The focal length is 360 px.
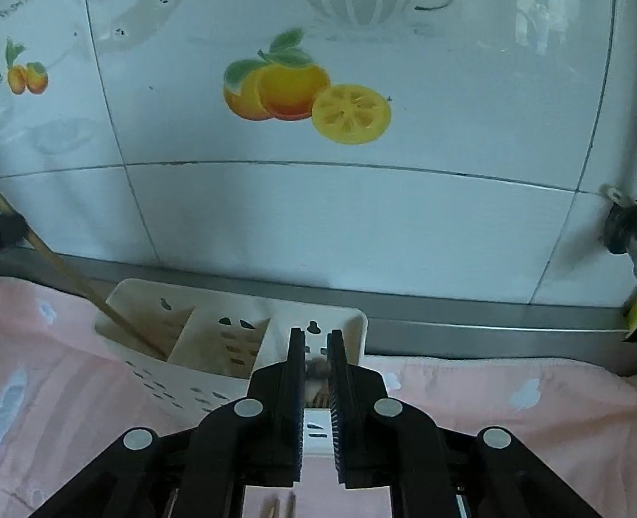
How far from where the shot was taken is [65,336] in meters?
0.37

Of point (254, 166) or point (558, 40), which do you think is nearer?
point (558, 40)

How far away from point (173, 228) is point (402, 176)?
18.7 centimetres

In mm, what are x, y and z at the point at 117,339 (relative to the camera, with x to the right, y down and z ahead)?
(-155, 63, 239)

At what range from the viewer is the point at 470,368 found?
27.1 centimetres

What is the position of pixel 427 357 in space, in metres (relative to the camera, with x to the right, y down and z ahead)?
(0.091, 0.082, 0.278)

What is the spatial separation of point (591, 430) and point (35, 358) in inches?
26.30

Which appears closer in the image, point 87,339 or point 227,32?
point 227,32

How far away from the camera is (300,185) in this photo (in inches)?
9.10

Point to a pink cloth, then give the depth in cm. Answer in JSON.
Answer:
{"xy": [585, 445], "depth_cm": 24.1}

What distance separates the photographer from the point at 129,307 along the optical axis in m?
0.26

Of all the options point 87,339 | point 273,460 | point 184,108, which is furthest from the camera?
point 87,339

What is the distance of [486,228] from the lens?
8.85 inches

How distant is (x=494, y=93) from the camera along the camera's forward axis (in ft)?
0.54

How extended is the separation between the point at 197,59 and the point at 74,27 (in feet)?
0.36

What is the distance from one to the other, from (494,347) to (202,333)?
23.7 cm

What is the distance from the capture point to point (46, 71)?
0.19 metres

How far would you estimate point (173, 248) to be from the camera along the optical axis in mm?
295

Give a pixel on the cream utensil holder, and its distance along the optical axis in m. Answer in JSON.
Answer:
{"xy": [208, 320], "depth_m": 0.266}

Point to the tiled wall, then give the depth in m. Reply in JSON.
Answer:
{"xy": [312, 176], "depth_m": 0.225}
